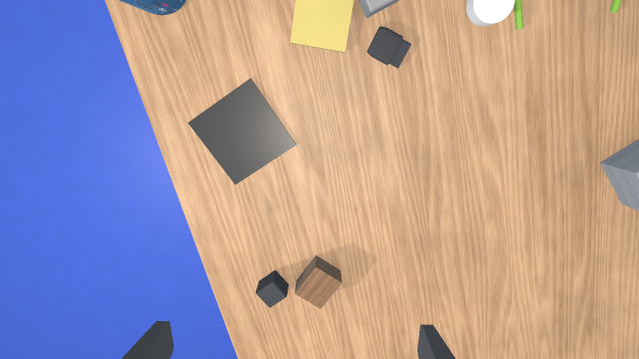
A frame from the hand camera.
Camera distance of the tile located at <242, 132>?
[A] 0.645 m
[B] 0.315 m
B
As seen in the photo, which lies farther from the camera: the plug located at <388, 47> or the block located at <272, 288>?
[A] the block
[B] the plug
A
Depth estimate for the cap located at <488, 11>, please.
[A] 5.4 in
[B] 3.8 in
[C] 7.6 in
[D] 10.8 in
D
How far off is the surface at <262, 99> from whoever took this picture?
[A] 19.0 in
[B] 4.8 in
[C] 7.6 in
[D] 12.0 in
D
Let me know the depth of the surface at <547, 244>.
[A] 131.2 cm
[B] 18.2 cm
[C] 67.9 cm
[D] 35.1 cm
D
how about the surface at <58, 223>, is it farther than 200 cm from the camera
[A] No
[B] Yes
A
